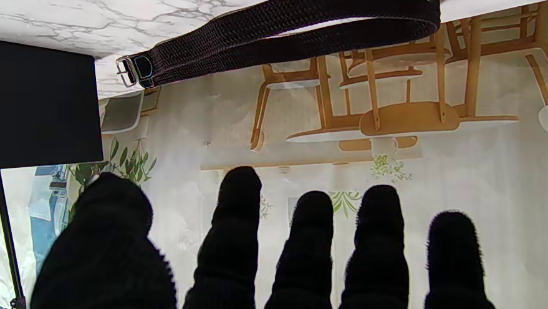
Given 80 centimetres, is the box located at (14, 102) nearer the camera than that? Yes
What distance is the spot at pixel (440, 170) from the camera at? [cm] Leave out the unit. 61.2
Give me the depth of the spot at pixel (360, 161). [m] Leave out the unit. 0.664
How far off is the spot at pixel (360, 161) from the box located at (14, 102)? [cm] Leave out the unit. 54.2
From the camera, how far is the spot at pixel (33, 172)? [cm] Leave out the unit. 125.9
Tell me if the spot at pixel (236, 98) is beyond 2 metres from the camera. No
